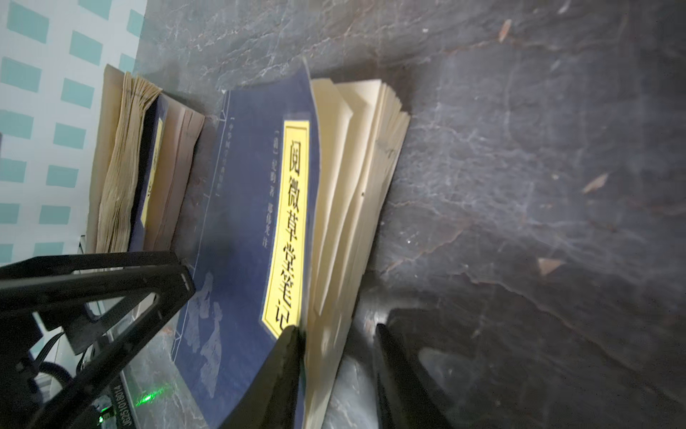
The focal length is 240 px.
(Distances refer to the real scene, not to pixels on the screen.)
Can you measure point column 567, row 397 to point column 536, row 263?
Approx. 0.034 meters.

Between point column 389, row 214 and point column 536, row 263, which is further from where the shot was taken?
Point column 389, row 214.

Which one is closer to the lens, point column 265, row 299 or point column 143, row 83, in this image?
Point column 265, row 299.

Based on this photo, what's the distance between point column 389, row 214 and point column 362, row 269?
Approx. 0.025 meters.

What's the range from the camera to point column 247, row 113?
Approx. 0.141 meters.

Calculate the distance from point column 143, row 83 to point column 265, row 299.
Approx. 0.221 meters.

